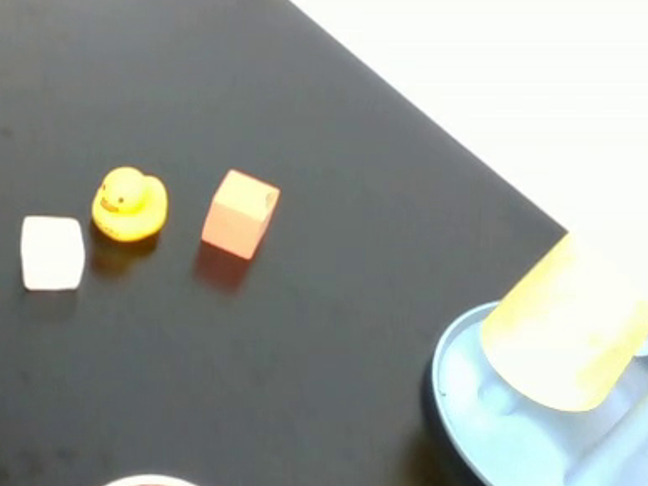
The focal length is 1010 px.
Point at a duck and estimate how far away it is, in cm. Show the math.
Position in the image: (127, 204)
Opposite edges: (130, 167), (130, 243)
Span in pixels = 243 − 167 = 76 px
Real span ≈ 4.7 cm
Distance = focal length × real span / span in pixels = 1010 × 4.7 / 76 = 62.5 cm
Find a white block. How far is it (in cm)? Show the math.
Position in the image: (50, 251)
Opposite edges: (20, 253), (86, 253)
Span in pixels = 86 − 20 = 66 px
Real span ≈ 3.8 cm
Distance = focal length × real span / span in pixels = 1010 × 3.8 / 66 = 58.2 cm
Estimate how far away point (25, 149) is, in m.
0.65
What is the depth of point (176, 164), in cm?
67.6
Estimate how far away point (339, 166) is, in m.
0.71
